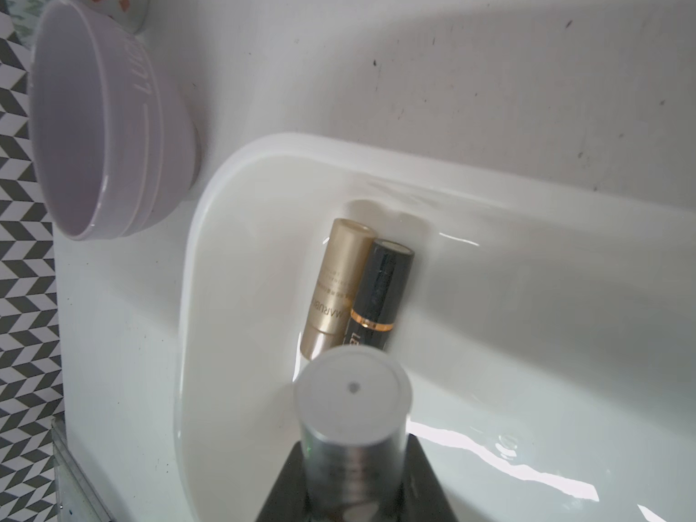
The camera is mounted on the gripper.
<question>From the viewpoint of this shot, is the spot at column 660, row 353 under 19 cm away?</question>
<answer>Yes</answer>
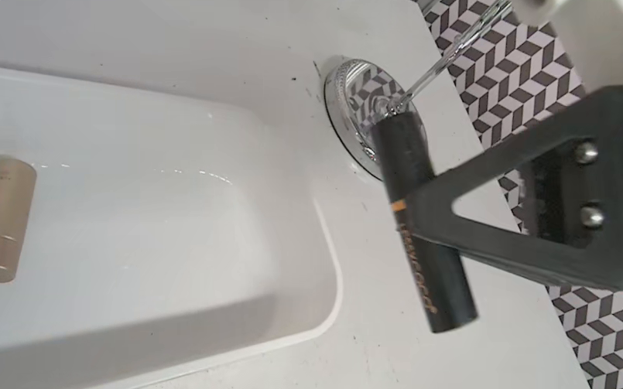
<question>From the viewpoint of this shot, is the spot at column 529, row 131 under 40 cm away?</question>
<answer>Yes</answer>
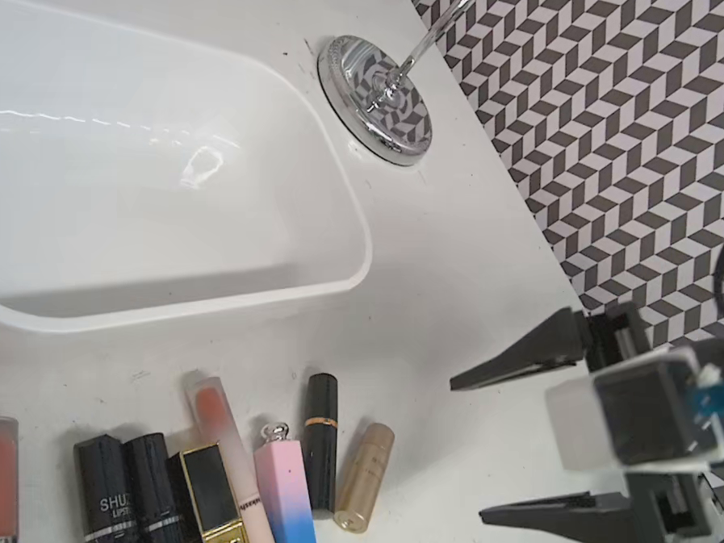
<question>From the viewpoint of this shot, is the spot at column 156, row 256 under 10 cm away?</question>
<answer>No</answer>
